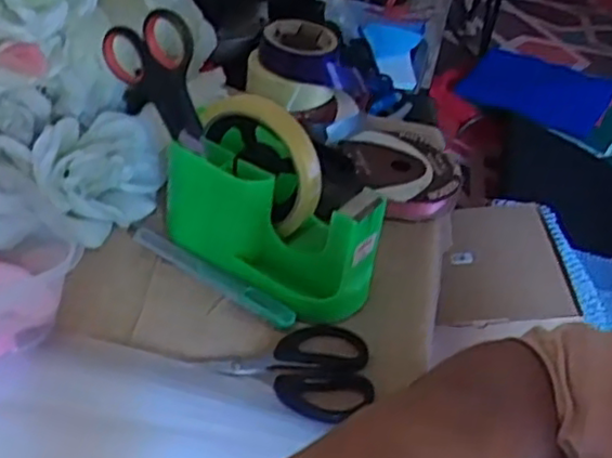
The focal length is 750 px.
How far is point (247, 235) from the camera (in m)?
0.446
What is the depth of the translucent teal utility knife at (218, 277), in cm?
48.0
